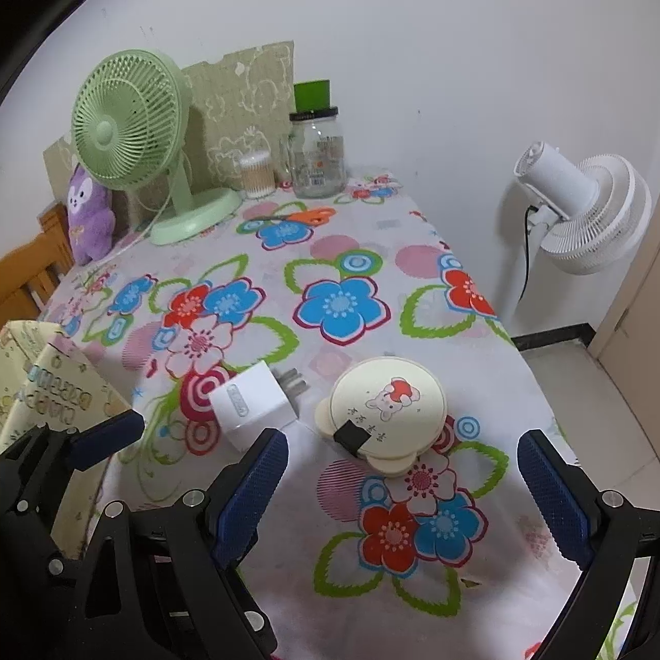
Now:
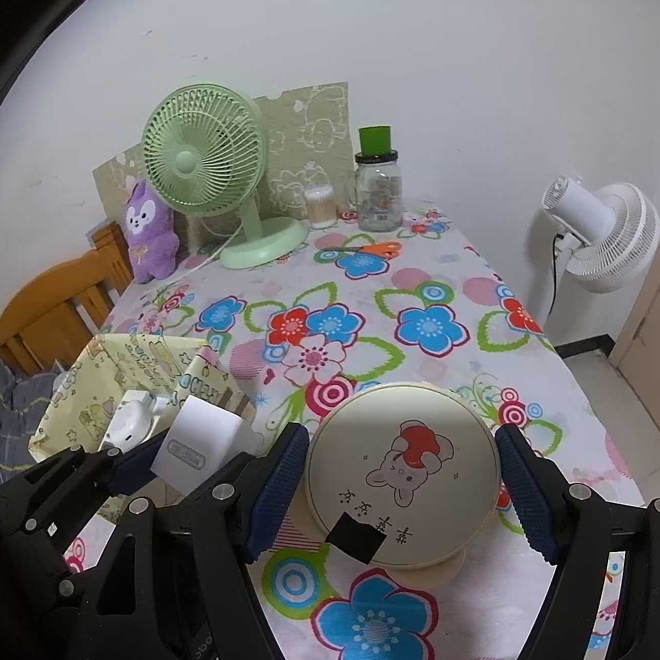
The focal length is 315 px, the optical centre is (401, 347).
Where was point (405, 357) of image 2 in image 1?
[299, 344]
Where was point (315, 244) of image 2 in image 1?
[243, 214]
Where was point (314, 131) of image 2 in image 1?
[256, 93]
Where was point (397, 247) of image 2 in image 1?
[330, 214]
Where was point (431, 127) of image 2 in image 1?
[387, 86]
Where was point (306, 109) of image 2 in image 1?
[248, 71]
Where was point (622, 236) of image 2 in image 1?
[606, 211]
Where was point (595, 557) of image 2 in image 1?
on the gripper
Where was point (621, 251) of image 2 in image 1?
[604, 227]
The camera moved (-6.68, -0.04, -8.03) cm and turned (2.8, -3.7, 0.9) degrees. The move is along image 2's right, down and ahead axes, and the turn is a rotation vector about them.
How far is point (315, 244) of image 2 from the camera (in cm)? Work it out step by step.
Same point in image 1: (243, 214)
Lens distortion: too large to triangulate
Estimated depth ≈ 50.5 cm
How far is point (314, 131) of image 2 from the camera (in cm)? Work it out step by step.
Same point in image 1: (256, 93)
Lens distortion: too large to triangulate
Estimated depth ≈ 48.2 cm
